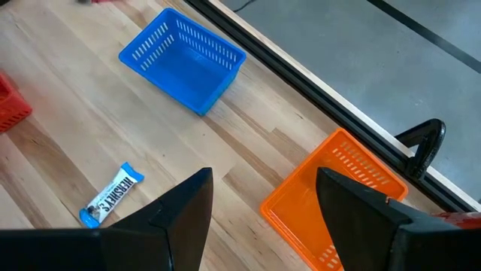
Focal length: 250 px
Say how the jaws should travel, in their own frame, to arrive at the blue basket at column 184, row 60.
11.4 centimetres to the left; 3.0 centimetres up; 33.2 centimetres forward.

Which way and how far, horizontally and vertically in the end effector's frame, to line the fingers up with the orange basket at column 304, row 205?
7.1 centimetres to the right; 15.6 centimetres down.

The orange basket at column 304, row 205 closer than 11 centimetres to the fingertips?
No.

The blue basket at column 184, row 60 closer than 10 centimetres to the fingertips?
No.

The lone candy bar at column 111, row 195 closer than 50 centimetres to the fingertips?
Yes.

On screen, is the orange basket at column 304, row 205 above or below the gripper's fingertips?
Below.

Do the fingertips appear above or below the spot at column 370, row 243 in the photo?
Above.

